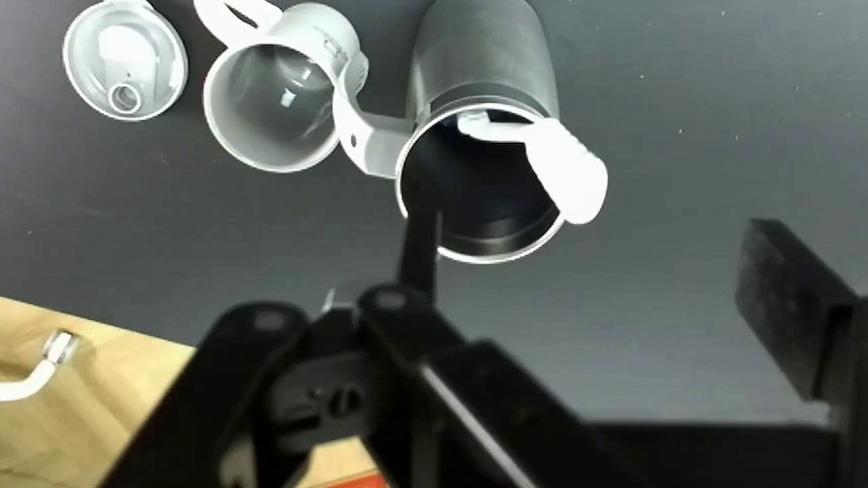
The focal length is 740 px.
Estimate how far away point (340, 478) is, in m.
1.688
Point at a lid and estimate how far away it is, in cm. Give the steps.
Position in the image: (123, 49)
Edge pixels: (85, 100), (165, 19)
Size in the image = sqrt((165 - 85)^2 + (100 - 19)^2) = 114 px
Actual size ≈ 8.8 cm
Distance from the camera = focal length * actual size / size in the image = 740 * 8.8 / 114 = 57.1 cm
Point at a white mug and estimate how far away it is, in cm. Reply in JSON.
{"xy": [289, 123], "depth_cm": 50.1}
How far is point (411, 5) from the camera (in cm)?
54.2
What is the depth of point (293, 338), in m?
0.111
